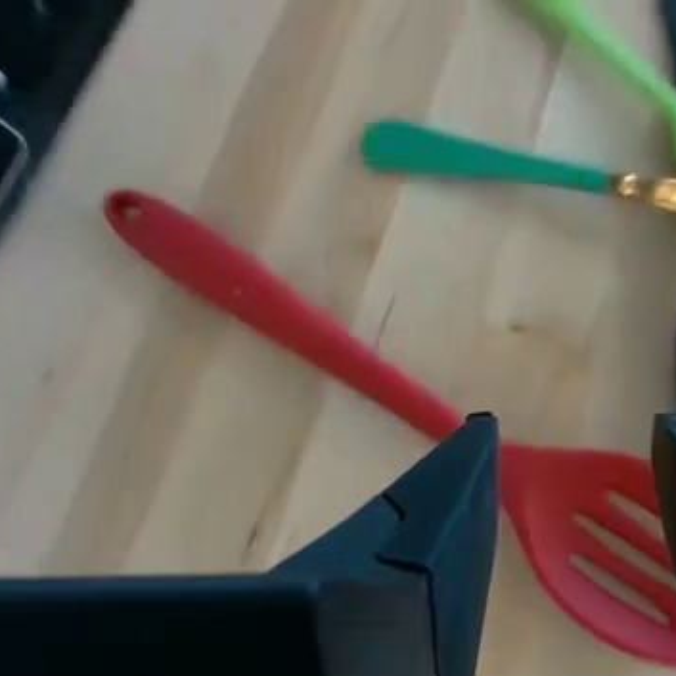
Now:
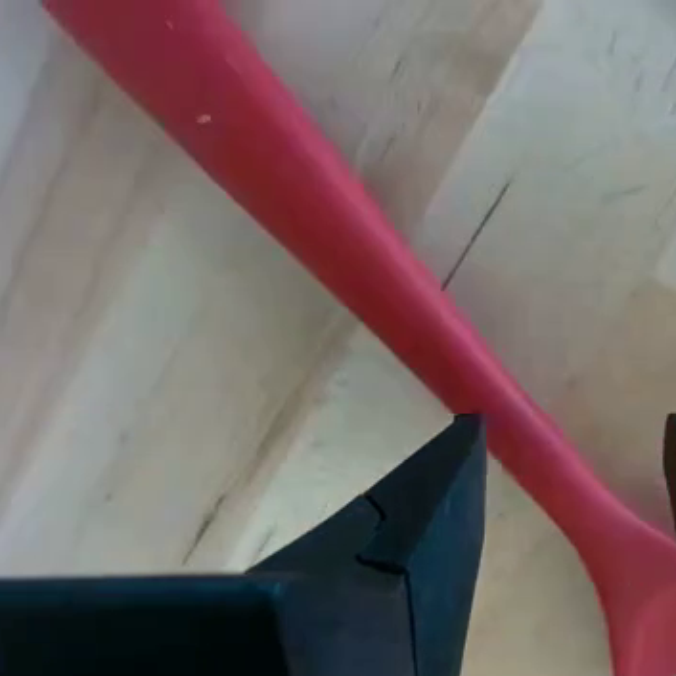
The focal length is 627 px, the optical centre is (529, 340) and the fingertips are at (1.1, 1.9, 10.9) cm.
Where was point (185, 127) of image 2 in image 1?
[227, 299]
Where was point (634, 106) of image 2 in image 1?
[450, 244]
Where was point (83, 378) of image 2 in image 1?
[174, 461]
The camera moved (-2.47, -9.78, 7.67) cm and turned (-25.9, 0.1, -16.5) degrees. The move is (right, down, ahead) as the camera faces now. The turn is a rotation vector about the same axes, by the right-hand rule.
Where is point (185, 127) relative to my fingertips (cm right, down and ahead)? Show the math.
In image 1: (227, 299)
Lens distortion: small
Without the rotation = (227, 299) rotated by (25.9, -0.1, 16.5) degrees = (244, -122)
Disparity in y = -122 - 127 = -249 px
Pixels from centre = -122 - 340 = -462 px
Depth = (focal length × move down - pixels from centre × move ahead) / disparity = (627 × (-9.78) - (-462) × 7.67) / (-249) = (-6132.06 - (-3543.54)) / (-249) = -2588.52 / (-249) = 10.4 cm
Right of the camera = (x - centre x) × depth / focal length = (185 - 529) × 10.4 / 627 = -5.7 cm
Down from the camera = (y - centre y) × depth / focal length = (127 - 340) × 10.4 / 627 = -3.5 cm
From the fingertips = (right, down, depth) - fingertips = (-5.7, -3.5, 10.4) - (1.1, 1.9, 10.9) = (-6.8, -5.4, -0.5) cm
Is that point where the fingertips would close? no
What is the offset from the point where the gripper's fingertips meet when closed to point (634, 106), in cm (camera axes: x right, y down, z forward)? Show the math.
In image 1: (450, 244)
Lens distortion: small
Without the rotation = (450, 244) rotated by (25.9, -0.1, 16.5) degrees = (516, -113)
Disparity in y = -113 - 106 = -219 px
Pixels from centre = -113 - 340 = -453 px
Depth = (focal length × move down - pixels from centre × move ahead) / disparity = (627 × (-9.78) - (-453) × 7.67) / (-219) = (-6132.06 - (-3474.51)) / (-219) = -2657.55 / (-219) = 12.1 cm
Right of the camera = (x - centre x) × depth / focal length = (634 - 529) × 12.1 / 627 = 2.0 cm
Down from the camera = (y - centre y) × depth / focal length = (106 - 340) × 12.1 / 627 = -4.5 cm
From the fingertips = (right, down, depth) - fingertips = (2.0, -4.5, 12.1) - (1.1, 1.9, 10.9) = (0.9, -6.4, 1.2) cm
Is that point where the fingertips would close? no
